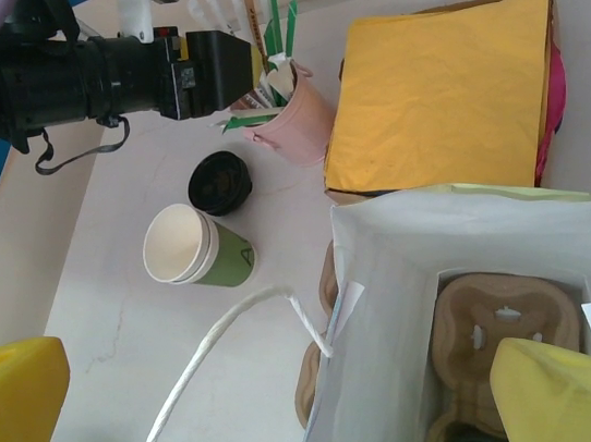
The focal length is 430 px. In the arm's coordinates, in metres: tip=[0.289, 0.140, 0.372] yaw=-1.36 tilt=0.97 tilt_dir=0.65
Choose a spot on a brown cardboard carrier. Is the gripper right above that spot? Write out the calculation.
Brown cardboard carrier: pixel (505, 321)
Spot straight below the gripper: (491, 372)
Error right in the picture ≈ 0.018 m
Error up in the picture ≈ 0.043 m
Picture right, in the arm's axes = (cos(yaw), sin(yaw)) = (cos(-1.36), sin(-1.36)) = (0.209, -0.978)
Picture up, in the arm's axes = (-sin(yaw), cos(yaw)) = (0.978, 0.209)
Move = error right * picture right + error up * picture up = 0.018 * (0.209, -0.978) + 0.043 * (0.978, 0.209) = (0.046, -0.009) m
New position = tip + move = (0.289, 0.140) + (0.046, -0.009) = (0.335, 0.131) m
Length of the move = sqrt(0.046^2 + (-0.009)^2) = 0.047 m
Lined up (within 0.02 m)? 0.047 >= 0.02, so no
